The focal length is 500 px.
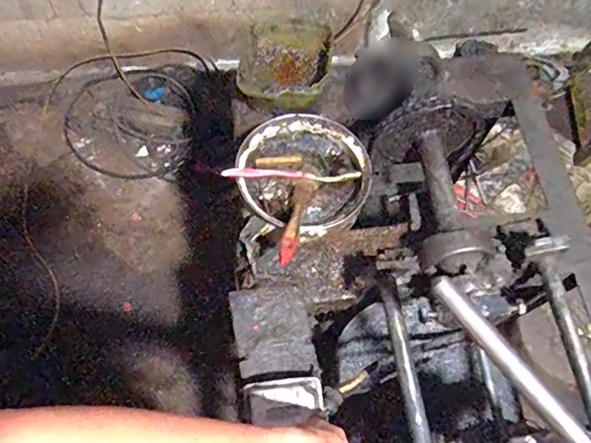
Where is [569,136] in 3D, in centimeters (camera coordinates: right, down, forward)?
(88.2, -27.4, 161.2)

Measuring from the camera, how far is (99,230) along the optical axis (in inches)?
58.48

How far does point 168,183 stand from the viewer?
4.935 ft

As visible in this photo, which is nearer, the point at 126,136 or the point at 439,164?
the point at 439,164

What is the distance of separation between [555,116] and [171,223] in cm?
127.4

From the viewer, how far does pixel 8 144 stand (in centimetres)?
156.1

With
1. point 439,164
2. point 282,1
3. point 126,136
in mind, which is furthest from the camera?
point 126,136

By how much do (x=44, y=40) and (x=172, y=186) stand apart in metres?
0.573

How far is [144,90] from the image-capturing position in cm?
156.9

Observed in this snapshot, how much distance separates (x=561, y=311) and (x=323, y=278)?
29.5 centimetres

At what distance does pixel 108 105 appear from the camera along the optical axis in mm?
1546

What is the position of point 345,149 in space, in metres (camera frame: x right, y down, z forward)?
(0.071, -0.100, 0.701)

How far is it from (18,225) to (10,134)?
29.7 centimetres

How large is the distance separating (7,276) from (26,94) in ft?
1.922

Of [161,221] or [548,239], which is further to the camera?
[161,221]

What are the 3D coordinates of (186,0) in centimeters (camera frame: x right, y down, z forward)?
(-30.3, -61.2, 138.7)

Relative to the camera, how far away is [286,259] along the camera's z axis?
580 mm

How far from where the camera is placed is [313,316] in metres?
0.717

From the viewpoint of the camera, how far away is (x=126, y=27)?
57.24 inches

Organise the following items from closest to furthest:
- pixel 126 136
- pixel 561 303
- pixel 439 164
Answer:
pixel 561 303
pixel 439 164
pixel 126 136

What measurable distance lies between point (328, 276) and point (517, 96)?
17.56 inches

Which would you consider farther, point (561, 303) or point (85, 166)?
point (85, 166)

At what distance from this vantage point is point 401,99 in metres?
0.773
